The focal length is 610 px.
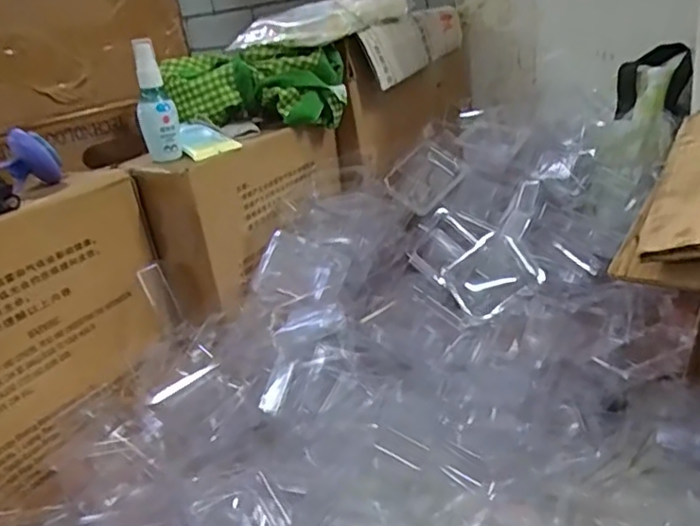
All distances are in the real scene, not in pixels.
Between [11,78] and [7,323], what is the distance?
1.173 ft

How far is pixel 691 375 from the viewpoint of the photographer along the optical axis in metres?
0.617

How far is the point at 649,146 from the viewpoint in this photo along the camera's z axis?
82.3cm

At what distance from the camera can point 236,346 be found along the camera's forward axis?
603 mm

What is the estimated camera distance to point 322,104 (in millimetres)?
750

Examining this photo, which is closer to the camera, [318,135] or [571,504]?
[571,504]

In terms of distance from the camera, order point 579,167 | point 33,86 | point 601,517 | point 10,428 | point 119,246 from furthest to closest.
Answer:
point 579,167
point 33,86
point 119,246
point 10,428
point 601,517

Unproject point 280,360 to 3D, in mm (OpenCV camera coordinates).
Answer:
(-68, 96, 602)

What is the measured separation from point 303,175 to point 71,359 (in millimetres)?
342

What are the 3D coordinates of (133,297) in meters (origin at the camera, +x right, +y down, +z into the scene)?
(-0.224, 0.036, 0.636)

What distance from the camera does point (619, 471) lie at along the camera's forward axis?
52.6cm

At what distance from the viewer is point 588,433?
0.558 meters

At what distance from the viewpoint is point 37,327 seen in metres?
0.550

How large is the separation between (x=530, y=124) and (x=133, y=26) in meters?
0.551

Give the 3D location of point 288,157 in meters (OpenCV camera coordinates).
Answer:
(-0.074, -0.128, 0.745)

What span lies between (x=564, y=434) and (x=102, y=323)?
453 millimetres

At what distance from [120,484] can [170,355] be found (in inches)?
5.51

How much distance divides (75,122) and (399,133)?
439mm

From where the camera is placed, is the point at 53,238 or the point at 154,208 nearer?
the point at 53,238

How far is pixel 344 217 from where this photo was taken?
2.155ft

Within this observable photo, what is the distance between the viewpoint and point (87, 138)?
2.593ft

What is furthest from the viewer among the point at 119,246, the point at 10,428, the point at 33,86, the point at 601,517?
the point at 33,86

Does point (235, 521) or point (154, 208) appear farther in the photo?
point (154, 208)
